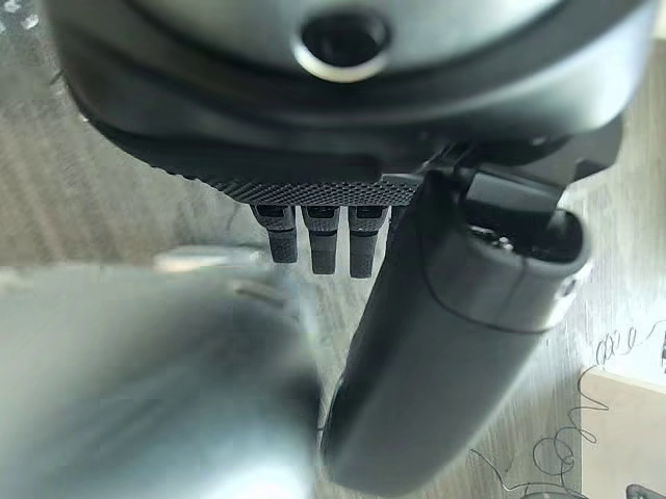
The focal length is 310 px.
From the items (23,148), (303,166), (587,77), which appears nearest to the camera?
(587,77)

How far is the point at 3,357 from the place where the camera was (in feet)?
0.35

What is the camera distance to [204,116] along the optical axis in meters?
0.05

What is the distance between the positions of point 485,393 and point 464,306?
0.03 meters

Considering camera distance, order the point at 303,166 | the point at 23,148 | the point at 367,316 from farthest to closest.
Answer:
the point at 23,148, the point at 367,316, the point at 303,166

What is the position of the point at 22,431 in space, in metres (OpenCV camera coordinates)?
(-0.091, 0.047, 0.086)

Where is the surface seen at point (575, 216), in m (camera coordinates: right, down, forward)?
(0.047, -0.009, 0.065)

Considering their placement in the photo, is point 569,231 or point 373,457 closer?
point 569,231

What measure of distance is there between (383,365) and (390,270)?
0.03 meters

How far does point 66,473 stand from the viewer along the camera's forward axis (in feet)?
0.27

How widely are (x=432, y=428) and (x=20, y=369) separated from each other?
13.4cm

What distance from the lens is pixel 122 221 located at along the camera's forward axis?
56.2 centimetres

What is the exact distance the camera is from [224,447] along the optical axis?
95mm

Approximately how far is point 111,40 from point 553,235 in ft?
0.27

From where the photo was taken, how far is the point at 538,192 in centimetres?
6.0

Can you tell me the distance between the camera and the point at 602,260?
4.577 feet

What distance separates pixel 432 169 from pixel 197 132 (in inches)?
1.78

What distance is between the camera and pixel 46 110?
0.50 meters

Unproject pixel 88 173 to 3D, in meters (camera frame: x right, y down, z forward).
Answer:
(-0.442, -0.153, 0.537)

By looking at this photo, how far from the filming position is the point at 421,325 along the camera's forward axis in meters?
0.07

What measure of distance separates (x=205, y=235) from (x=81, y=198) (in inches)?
7.91

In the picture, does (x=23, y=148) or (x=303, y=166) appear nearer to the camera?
(x=303, y=166)

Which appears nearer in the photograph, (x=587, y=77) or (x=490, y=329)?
(x=587, y=77)
